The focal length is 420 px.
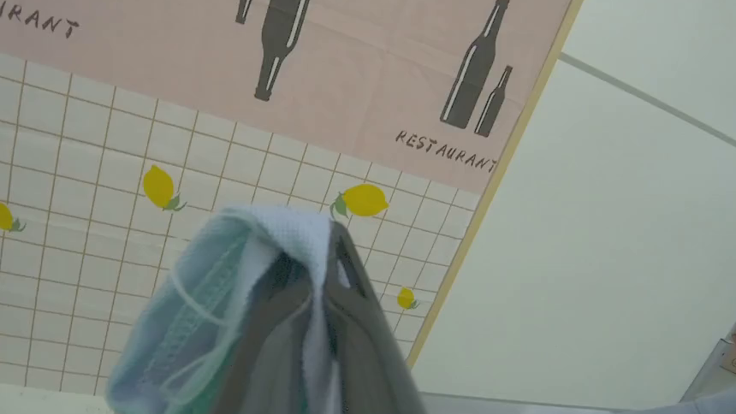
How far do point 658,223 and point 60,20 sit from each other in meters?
1.16

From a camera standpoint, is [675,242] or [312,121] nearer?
[312,121]

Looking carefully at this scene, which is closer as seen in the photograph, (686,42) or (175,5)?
(175,5)

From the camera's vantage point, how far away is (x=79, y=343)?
0.56 m

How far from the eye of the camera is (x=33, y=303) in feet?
1.70

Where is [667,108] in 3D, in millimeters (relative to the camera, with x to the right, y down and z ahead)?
(579, -194, 896)

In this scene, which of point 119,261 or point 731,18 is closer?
point 119,261

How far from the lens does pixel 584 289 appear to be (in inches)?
39.75

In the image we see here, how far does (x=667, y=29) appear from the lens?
2.739ft

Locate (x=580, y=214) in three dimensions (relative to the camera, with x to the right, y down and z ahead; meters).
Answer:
(0.425, 0.014, 0.916)

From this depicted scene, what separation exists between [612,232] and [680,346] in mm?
464

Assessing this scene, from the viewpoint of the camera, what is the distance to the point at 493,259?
2.926 ft

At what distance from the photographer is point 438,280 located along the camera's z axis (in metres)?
0.69

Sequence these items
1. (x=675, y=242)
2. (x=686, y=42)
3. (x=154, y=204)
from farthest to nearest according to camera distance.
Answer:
(x=675, y=242)
(x=686, y=42)
(x=154, y=204)

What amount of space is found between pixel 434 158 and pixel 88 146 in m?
0.47

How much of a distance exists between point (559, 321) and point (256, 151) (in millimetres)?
822

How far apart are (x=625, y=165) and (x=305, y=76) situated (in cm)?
70.2

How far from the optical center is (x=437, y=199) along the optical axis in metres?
0.65

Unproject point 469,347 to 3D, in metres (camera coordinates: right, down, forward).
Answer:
(0.224, 0.315, 0.981)

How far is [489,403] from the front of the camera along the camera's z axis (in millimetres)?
1063

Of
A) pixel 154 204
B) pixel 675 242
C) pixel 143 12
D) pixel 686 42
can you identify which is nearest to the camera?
pixel 143 12

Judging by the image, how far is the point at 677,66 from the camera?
34.33 inches

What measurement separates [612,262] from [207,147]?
908 mm
